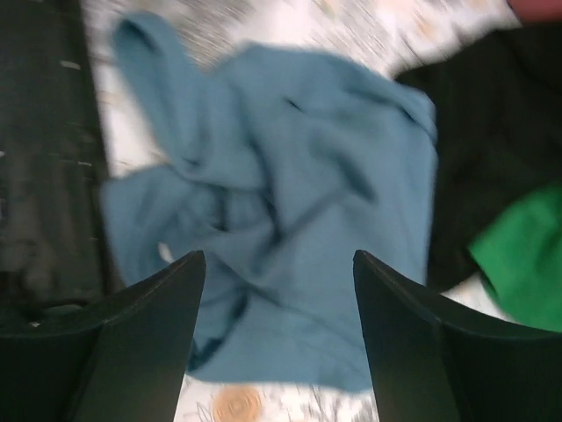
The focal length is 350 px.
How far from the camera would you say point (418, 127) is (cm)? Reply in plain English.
Close to 24.6 centimetres.
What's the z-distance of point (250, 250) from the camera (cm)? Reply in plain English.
About 21.2 centimetres.
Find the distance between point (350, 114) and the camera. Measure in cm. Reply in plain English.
The camera is 24.7 centimetres from point (350, 114).
